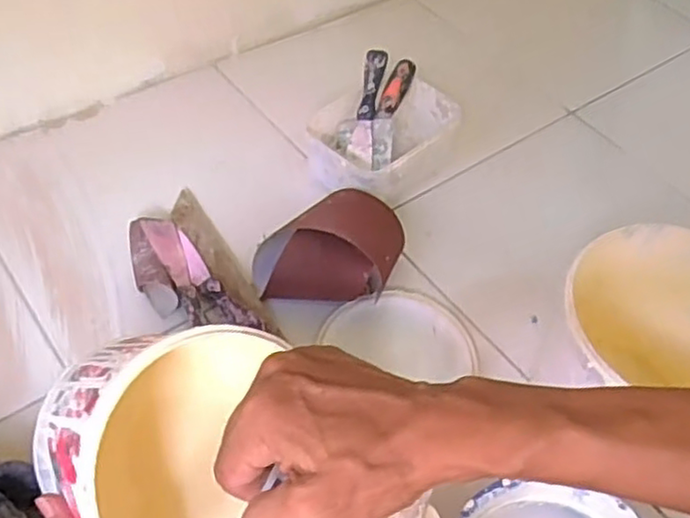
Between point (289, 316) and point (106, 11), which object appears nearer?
point (289, 316)

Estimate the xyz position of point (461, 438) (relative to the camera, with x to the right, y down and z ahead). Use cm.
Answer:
(5.1, 7.8, 29.7)

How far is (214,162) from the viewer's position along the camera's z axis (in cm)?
93.5

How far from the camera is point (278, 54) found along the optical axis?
1.084 metres

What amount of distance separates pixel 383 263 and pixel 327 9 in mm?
548

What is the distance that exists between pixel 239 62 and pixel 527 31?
1.624 feet

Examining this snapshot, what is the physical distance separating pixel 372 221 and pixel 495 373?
22.2 centimetres

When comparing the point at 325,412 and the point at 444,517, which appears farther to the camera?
the point at 444,517

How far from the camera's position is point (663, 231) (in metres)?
0.651

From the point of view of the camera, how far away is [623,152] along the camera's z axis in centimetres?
99.4

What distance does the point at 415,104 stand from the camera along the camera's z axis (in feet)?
3.162

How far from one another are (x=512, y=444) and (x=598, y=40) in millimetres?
1024

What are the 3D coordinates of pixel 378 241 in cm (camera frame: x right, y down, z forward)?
(3.8, -2.0, 77.9)

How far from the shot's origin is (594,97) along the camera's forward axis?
1.037 meters

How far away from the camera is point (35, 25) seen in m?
0.902

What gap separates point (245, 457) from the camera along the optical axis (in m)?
0.317

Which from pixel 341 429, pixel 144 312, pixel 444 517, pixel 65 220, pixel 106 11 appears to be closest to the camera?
pixel 341 429

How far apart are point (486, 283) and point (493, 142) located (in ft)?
0.834

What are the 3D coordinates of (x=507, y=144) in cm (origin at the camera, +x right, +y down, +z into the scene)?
(23.7, -16.8, 99.0)

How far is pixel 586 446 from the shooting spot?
28.1 cm

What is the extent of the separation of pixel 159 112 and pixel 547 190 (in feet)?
1.862

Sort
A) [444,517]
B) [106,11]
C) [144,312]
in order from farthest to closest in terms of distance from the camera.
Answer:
[106,11] → [144,312] → [444,517]

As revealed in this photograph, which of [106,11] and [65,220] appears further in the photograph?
[106,11]
